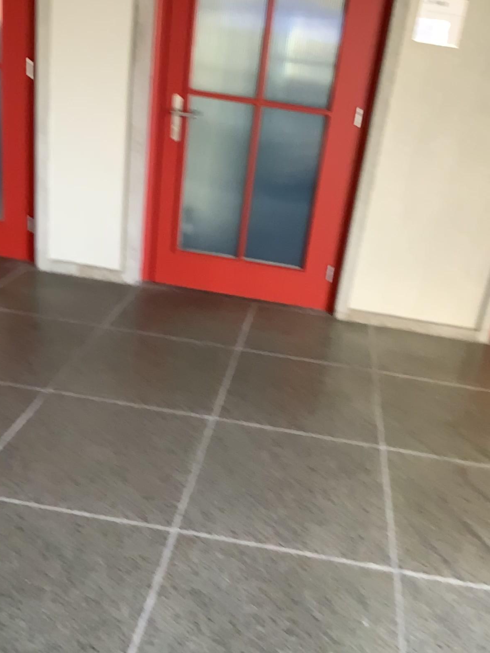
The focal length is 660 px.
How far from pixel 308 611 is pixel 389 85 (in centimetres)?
257

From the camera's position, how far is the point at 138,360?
121 inches

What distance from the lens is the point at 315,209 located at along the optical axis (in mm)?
3679

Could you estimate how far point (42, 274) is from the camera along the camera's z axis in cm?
391

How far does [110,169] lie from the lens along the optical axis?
3.74m

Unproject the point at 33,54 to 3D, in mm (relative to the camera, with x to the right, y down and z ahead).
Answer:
(-1127, -1450, 3587)

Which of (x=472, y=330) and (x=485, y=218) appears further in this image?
(x=472, y=330)

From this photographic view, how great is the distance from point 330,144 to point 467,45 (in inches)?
31.8

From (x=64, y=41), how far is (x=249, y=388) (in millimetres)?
2080

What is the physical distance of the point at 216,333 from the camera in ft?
11.3

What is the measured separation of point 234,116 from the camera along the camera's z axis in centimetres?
420

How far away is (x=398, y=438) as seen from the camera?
2.73 metres

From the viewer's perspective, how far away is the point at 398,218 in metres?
3.60

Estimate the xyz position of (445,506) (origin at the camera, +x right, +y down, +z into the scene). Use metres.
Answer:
(0.71, 0.64, 2.34)

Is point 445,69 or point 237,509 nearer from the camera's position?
point 237,509

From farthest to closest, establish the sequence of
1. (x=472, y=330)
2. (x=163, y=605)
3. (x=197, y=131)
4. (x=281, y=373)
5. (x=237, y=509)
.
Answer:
(x=197, y=131)
(x=472, y=330)
(x=281, y=373)
(x=237, y=509)
(x=163, y=605)

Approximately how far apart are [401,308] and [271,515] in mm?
1941

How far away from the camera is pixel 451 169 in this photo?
3456 mm

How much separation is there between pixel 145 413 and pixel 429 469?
114 centimetres

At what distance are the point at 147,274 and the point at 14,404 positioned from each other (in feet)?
4.86

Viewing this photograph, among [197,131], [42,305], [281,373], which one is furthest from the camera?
[197,131]

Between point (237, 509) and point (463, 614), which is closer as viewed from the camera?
point (463, 614)

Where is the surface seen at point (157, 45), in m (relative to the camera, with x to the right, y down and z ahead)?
(-0.45, -1.45, 3.45)
